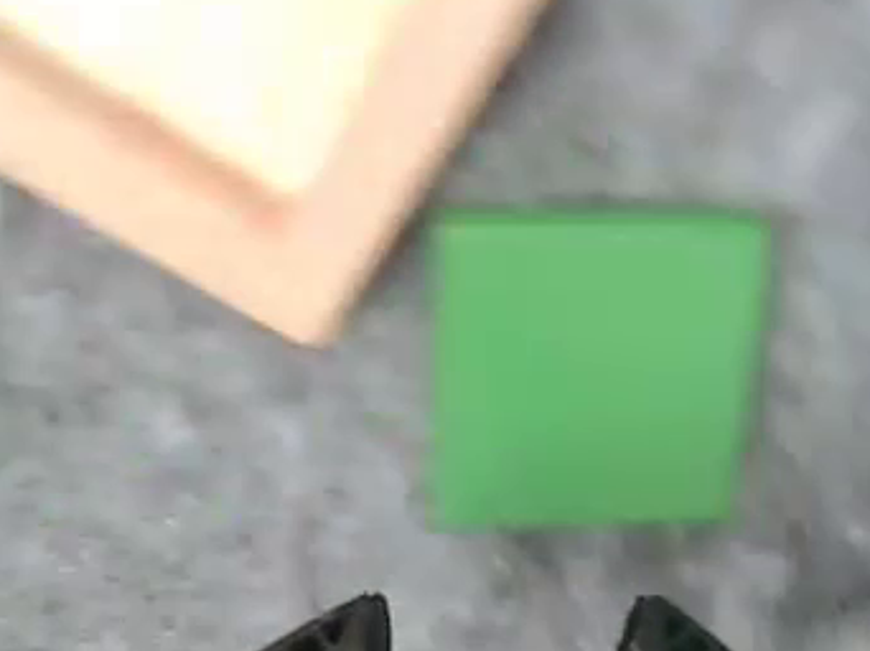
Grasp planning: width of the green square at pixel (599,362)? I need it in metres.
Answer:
0.037
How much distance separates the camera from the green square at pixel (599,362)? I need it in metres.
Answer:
0.126
